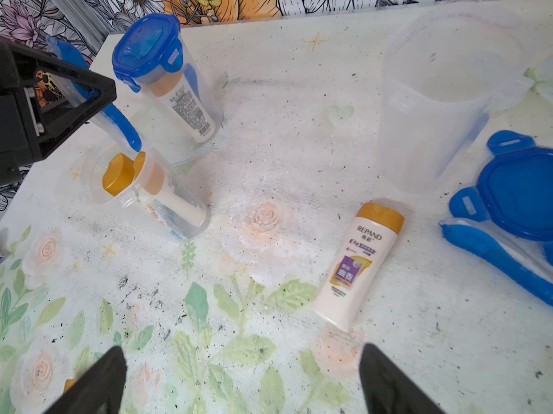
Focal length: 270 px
Compared with the jaws, the lidless cup seen at [190, 224] is off to the left.
Looking down the gripper's axis, the fingertips are behind the lidless cup seen at [190, 224] by 9.2 inches.
